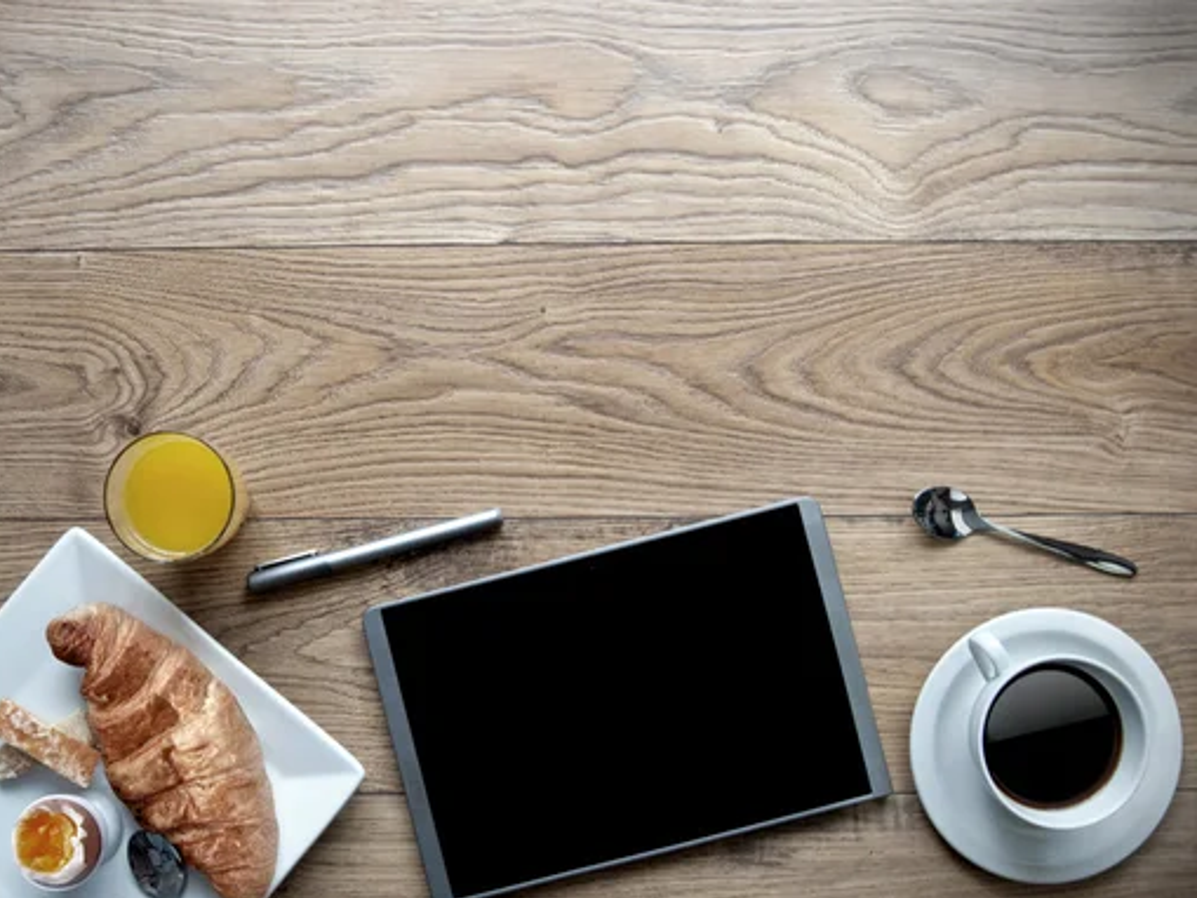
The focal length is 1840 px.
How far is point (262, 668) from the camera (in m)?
0.990
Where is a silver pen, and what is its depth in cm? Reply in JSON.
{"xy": [365, 551], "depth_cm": 98.0}
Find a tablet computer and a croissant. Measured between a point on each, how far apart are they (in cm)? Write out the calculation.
Tablet computer: at (624, 701), depth ≈ 96.9 cm
Croissant: at (175, 746), depth ≈ 93.4 cm
Offset across the image ≈ 23.2 cm
Depth offset = 96.9 - 93.4 = 3.5 cm
Straight-line distance = sqrt(offset across the image^2 + depth offset^2) = sqrt(23.2^2 + 3.5^2) = 23.5 cm
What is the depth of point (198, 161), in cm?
100.4
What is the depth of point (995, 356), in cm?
99.6
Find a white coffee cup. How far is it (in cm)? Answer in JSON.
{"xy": [1129, 729], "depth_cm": 93.9}
